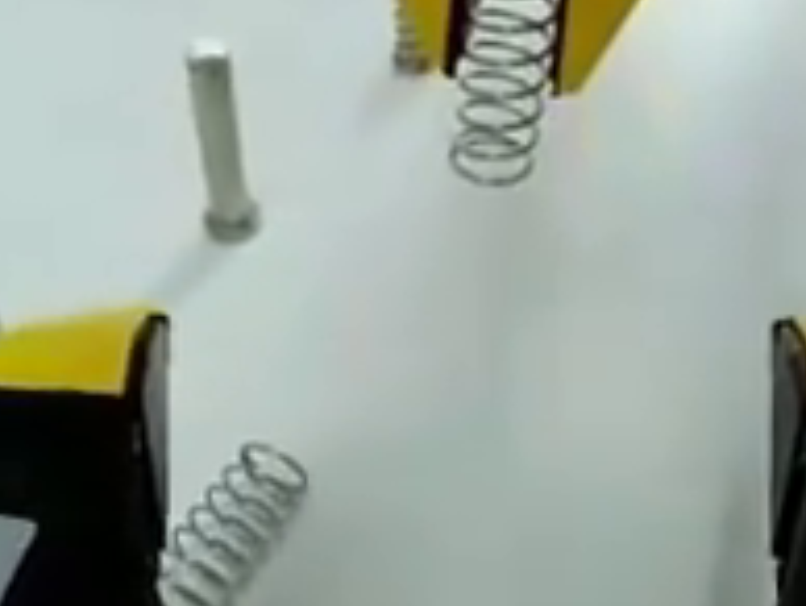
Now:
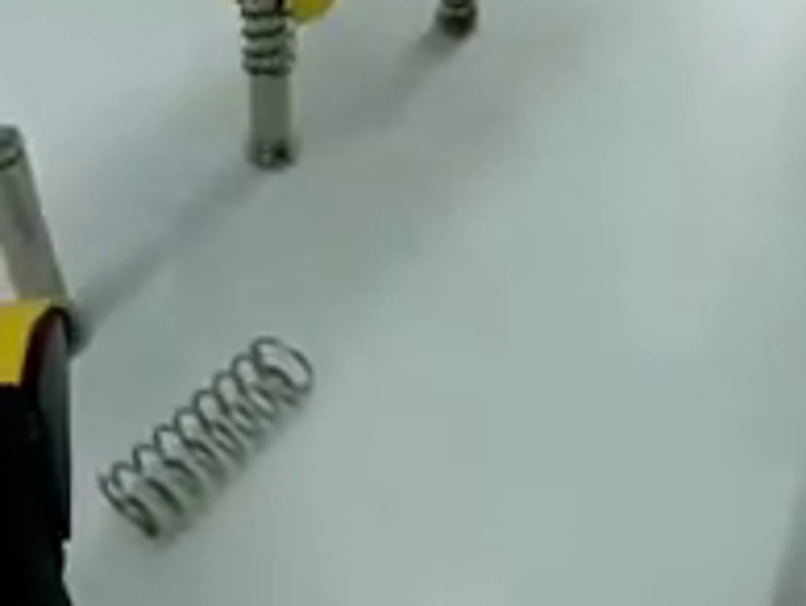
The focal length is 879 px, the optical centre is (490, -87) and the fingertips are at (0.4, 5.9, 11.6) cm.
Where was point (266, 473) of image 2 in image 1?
[262, 592]
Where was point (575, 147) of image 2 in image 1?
[550, 195]
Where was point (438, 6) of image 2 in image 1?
[392, 46]
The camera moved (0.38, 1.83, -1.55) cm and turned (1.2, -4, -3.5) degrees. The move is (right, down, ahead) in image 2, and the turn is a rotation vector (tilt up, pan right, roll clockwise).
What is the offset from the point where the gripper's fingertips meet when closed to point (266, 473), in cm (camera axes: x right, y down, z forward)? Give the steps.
Match in image 1: (262, 592)
Lens distortion: too large to triangulate
Depth ~ 14.5 cm
Right of the camera ~ -4.5 cm
Down from the camera ~ 11.1 cm
From the fingertips = (right, down, depth) - fingertips = (-4.5, 11.1, 14.5) - (0.4, 5.9, 11.6) = (-4.9, 5.2, 2.9) cm
Is that point where the fingertips would close? no
